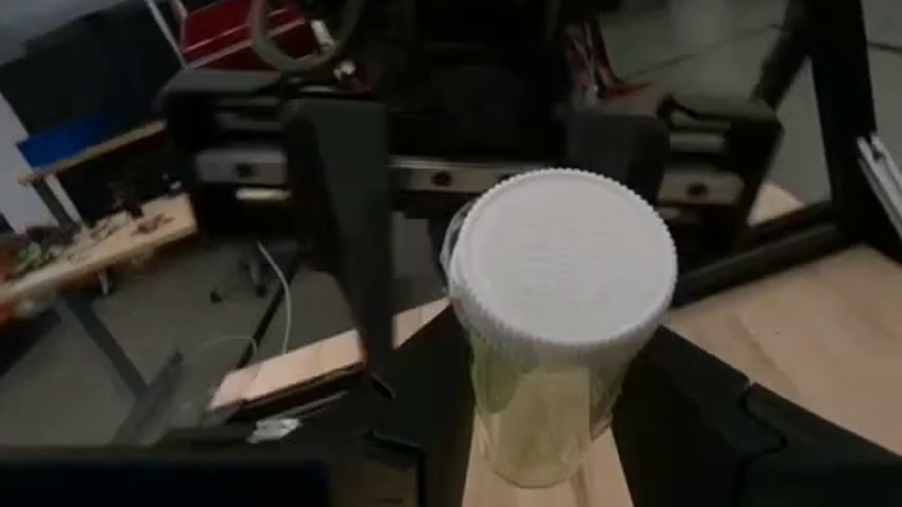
Depth estimate for the white ribbed cap at (562, 274), please. -> 69 mm
How much up-down offset separates the white ribbed cap at (562, 274) from the TCP's approach line in the tool frame? -> 27 mm up
